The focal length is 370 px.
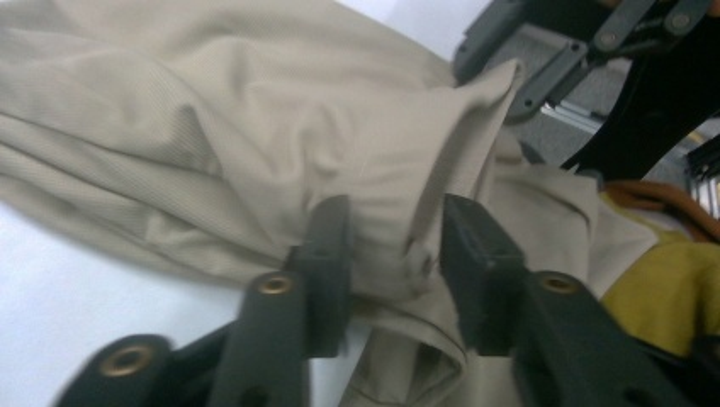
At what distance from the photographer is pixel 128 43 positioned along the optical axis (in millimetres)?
167

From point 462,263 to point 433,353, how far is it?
0.138 ft

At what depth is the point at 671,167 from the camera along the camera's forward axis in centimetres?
98.5

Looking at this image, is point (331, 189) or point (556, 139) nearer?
point (331, 189)

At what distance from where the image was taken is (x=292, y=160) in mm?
122

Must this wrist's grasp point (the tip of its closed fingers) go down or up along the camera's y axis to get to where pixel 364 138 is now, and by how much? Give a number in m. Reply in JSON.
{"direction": "up", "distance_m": 0.030}

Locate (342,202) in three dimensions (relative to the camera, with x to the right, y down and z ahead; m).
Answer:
(-0.005, 0.000, 0.099)

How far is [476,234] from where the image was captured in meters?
0.080

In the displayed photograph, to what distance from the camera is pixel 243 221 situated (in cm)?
12.0

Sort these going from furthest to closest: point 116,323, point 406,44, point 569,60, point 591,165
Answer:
point 591,165
point 406,44
point 569,60
point 116,323

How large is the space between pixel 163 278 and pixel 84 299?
0.023m

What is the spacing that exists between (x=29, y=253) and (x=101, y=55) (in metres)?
0.073

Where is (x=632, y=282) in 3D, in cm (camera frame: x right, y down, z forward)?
(16.7, 4.8, 22.4)

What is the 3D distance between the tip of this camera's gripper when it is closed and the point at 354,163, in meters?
0.023

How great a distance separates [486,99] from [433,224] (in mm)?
58

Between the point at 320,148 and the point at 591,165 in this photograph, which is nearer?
the point at 320,148

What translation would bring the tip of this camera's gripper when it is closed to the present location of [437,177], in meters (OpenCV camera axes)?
(0.015, -0.016, 0.004)

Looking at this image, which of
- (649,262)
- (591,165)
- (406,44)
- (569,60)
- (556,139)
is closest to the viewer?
(569,60)

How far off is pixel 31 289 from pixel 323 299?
0.119 m

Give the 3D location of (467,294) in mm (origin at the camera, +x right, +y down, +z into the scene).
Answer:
(23, 19, 79)

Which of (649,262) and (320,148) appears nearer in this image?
(320,148)

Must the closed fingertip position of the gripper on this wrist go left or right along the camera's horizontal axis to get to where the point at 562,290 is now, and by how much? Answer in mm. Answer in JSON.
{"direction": "right", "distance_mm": 27}

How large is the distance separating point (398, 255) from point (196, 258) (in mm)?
64

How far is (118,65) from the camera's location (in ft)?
0.430

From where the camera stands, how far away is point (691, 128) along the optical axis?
332 mm

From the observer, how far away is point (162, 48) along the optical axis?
0.167m

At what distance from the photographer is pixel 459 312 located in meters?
0.084
